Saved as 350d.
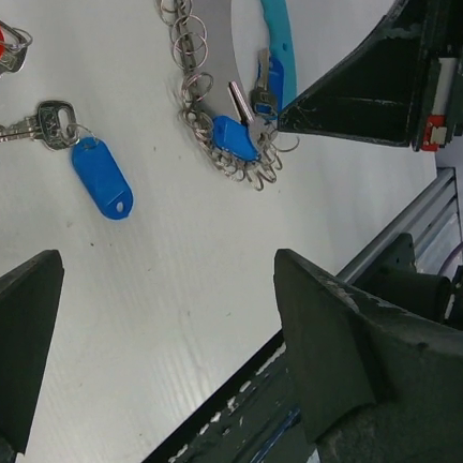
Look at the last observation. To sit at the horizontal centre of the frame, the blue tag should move right.
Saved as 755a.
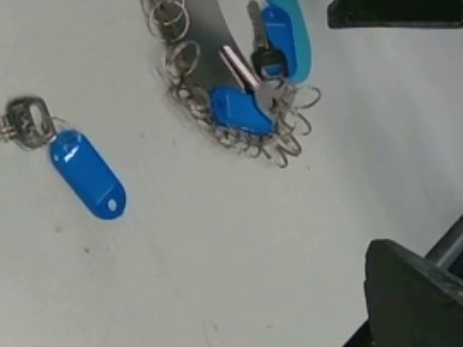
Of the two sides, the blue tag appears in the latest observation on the left.
